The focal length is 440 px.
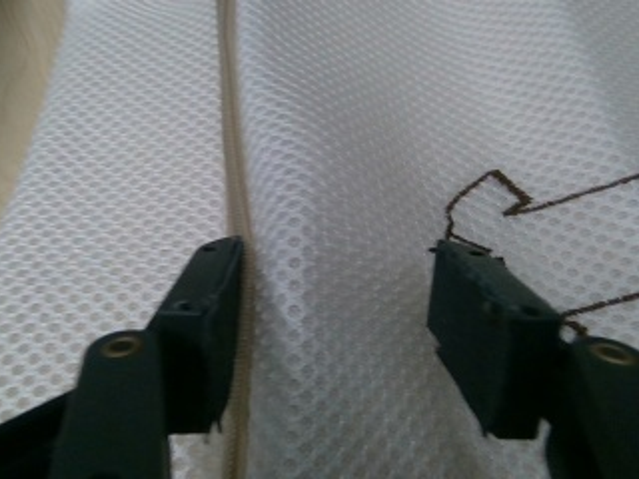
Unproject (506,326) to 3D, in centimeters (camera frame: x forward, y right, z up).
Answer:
(6.8, 2.9, -1.3)

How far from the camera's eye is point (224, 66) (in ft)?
0.488

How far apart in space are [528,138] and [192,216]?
102 millimetres

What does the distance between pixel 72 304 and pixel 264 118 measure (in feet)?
0.238

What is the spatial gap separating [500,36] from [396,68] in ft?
0.148

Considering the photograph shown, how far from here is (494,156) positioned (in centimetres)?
13.1

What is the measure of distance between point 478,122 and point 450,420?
0.094 meters

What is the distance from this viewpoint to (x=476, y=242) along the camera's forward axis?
11.2cm

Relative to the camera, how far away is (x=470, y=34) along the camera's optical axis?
6.54 inches

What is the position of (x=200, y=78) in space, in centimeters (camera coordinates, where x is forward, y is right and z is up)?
(15.0, -4.2, 5.6)

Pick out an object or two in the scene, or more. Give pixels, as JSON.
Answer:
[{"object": "mesh bag", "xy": [430, 128]}]

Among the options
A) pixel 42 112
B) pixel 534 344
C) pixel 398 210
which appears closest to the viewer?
pixel 534 344

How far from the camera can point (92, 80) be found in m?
0.152

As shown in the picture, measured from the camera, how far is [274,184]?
113mm

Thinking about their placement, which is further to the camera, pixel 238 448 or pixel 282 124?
pixel 282 124

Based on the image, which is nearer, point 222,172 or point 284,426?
point 284,426

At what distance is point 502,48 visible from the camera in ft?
0.528

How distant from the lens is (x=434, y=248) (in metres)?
0.098
